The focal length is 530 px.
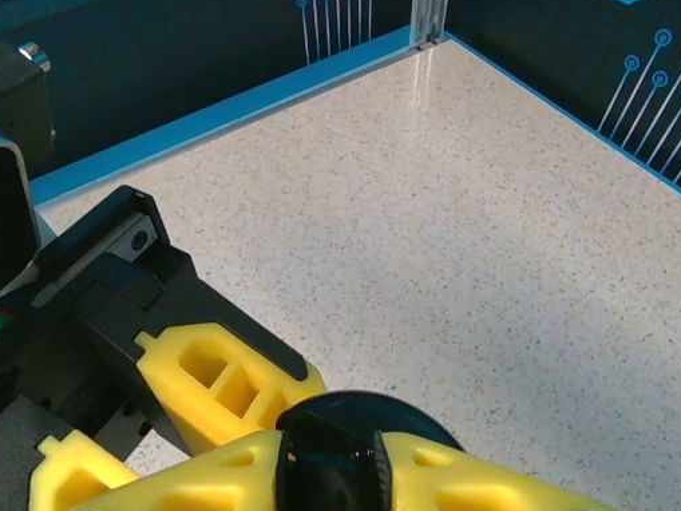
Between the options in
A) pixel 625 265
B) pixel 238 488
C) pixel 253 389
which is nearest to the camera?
pixel 238 488

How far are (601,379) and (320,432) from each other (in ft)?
1.432

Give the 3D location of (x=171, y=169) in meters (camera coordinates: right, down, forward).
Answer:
(-0.206, -0.105, 0.634)

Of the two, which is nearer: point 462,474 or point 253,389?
point 462,474

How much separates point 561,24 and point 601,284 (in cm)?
34.3

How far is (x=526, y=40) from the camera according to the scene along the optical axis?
0.714 metres

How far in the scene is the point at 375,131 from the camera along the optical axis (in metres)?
0.668

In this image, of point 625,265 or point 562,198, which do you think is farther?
point 562,198

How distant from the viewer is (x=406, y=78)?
736mm

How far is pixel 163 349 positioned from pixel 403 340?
1.273ft

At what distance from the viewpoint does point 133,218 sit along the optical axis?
0.143 m

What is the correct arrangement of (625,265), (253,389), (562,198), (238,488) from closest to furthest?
1. (238,488)
2. (253,389)
3. (625,265)
4. (562,198)

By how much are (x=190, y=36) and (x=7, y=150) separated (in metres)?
0.643

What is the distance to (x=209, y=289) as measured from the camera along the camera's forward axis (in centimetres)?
12.9

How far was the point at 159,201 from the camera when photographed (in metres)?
0.603

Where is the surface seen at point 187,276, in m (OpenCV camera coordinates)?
(-0.038, 0.005, 0.129)

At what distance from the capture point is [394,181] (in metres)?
0.613

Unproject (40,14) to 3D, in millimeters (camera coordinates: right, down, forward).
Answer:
(-313, -252, 537)

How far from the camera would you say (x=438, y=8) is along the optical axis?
80.6 cm

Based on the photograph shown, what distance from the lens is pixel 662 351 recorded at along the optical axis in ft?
1.563

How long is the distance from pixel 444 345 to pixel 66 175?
1.655 ft

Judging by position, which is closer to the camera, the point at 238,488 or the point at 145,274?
the point at 238,488

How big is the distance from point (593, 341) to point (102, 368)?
459mm
